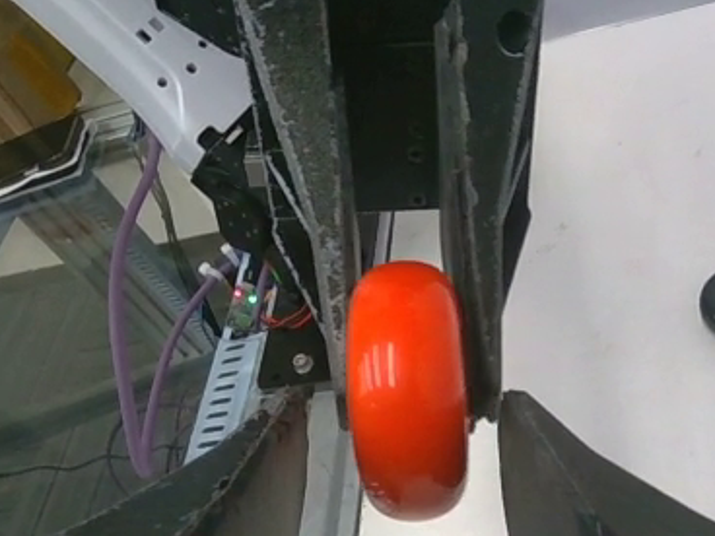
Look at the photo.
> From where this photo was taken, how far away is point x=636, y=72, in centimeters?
57.4 centimeters
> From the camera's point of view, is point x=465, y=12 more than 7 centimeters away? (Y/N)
Y
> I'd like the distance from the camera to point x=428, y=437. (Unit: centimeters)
12.4 centimeters
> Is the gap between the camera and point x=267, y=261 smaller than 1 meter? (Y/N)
Y
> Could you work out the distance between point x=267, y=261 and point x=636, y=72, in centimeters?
31.7 centimeters
